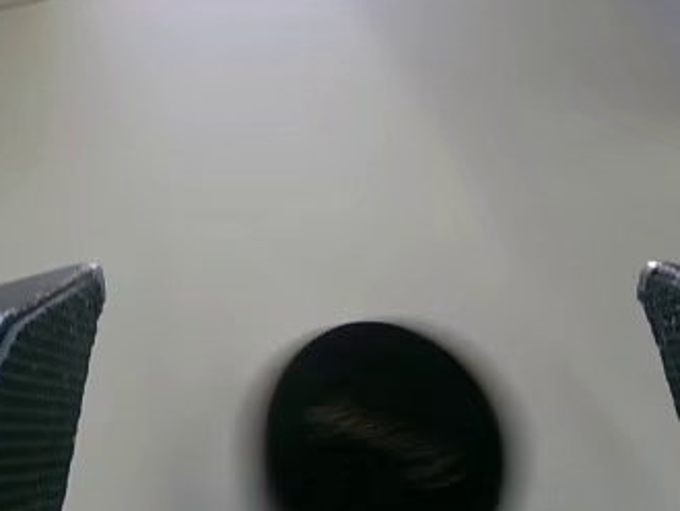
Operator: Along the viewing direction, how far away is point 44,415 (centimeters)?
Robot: 8.0 centimeters.
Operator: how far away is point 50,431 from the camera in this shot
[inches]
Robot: 3.2 inches.
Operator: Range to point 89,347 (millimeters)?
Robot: 96 millimeters.
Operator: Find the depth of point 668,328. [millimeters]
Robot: 99 millimeters.
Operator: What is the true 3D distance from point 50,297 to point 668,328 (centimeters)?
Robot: 7.1 centimeters.
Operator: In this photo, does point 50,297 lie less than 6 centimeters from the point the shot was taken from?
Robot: Nope.
